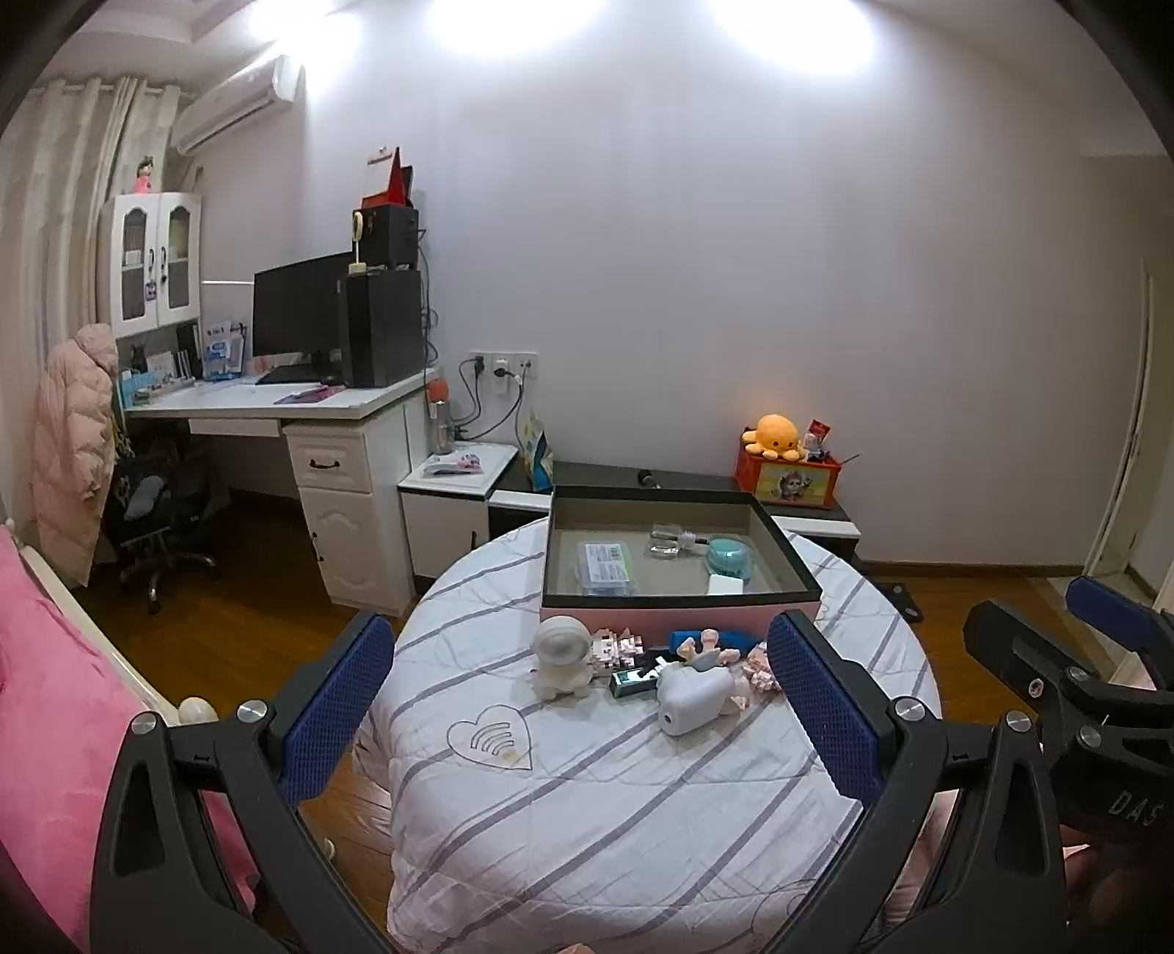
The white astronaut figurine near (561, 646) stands 2in high.
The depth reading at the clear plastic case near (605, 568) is 18in.
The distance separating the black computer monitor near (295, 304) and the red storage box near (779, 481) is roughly 72in.
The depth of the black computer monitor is 54in.
